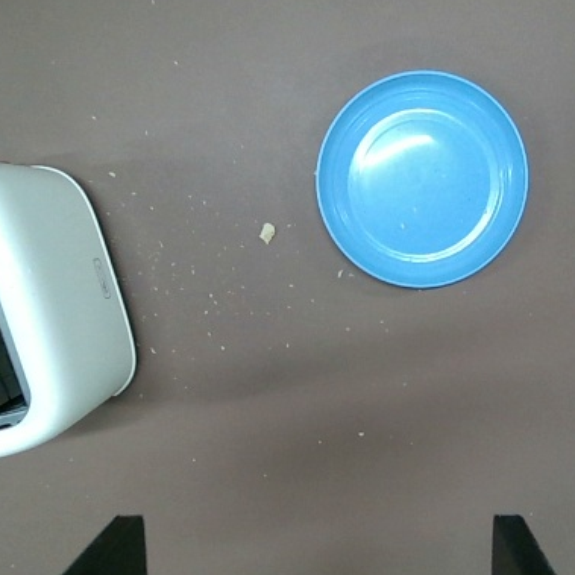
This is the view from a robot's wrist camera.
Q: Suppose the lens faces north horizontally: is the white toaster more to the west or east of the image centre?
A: West.
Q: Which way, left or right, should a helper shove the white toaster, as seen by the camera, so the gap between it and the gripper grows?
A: Left.
